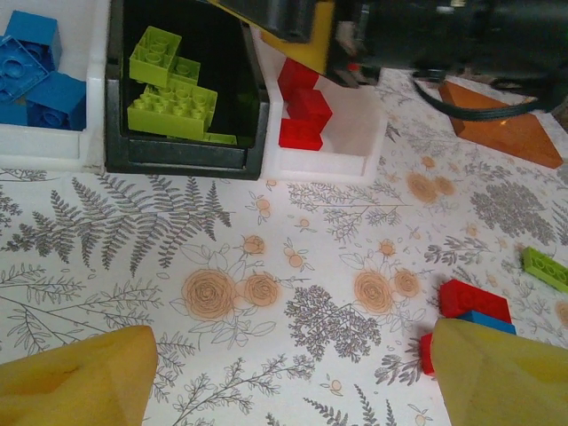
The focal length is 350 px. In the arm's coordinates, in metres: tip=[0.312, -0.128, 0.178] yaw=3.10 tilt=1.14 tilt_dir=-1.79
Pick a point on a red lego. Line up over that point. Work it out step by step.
Red lego: at (460, 297)
Going straight down, the gripper lands at: (200, 416)
Error right in the image ≈ 0.217 m
Error up in the image ≈ 0.099 m
Image right, in the arm's axes = (cos(yaw), sin(yaw)) = (cos(3.10), sin(3.10)) = (-0.999, 0.042)
Image up, in the arm's axes = (-sin(yaw), cos(yaw)) = (-0.042, -0.999)
Move = error right × image right + error up × image up = 0.217 × (-0.999, 0.042) + 0.099 × (-0.042, -0.999) = (-0.221, -0.090) m
Goal = tip + move = (0.312, -0.128) + (-0.221, -0.090) = (0.091, -0.218) m
Distance to move = √((-0.221)² + (-0.090)²) = 0.239 m
Lined up already (within 0.02 m)? 0.239 ≥ 0.02, so no
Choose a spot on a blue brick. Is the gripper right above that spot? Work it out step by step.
Blue brick: at (36, 31)
Going straight down, the gripper lands at: (200, 416)
Error right in the image ≈ -0.184 m
Error up in the image ≈ 0.267 m
Image right, in the arm's axes = (cos(yaw), sin(yaw)) = (cos(3.10), sin(3.10)) = (-0.999, 0.042)
Image up, in the arm's axes = (-sin(yaw), cos(yaw)) = (-0.042, -0.999)
Move = error right × image right + error up × image up = -0.184 × (-0.999, 0.042) + 0.267 × (-0.042, -0.999) = (0.173, -0.274) m
Goal = tip + move = (0.312, -0.128) + (0.173, -0.274) = (0.485, -0.402) m
Distance to move = √(0.173² + (-0.274)²) = 0.324 m
Lined up (within 0.02 m)? 0.324 ≥ 0.02, so no
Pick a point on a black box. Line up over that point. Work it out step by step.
Black box: at (216, 40)
Going straight down, the gripper lands at: (200, 416)
Error right in the image ≈ -0.043 m, ignoring height (the point only appears right of the landing spot because of the viewpoint)
Error up in the image ≈ 0.328 m
Image right, in the arm's axes = (cos(yaw), sin(yaw)) = (cos(3.10), sin(3.10)) = (-0.999, 0.042)
Image up, in the arm's axes = (-sin(yaw), cos(yaw)) = (-0.042, -0.999)
Move = error right × image right + error up × image up = -0.043 × (-0.999, 0.042) + 0.328 × (-0.042, -0.999) = (0.029, -0.329) m
Goal = tip + move = (0.312, -0.128) + (0.029, -0.329) = (0.341, -0.457) m
Distance to move = √(0.029² + (-0.329)²) = 0.330 m
Lined up already (within 0.02 m)? 0.330 ≥ 0.02, so no
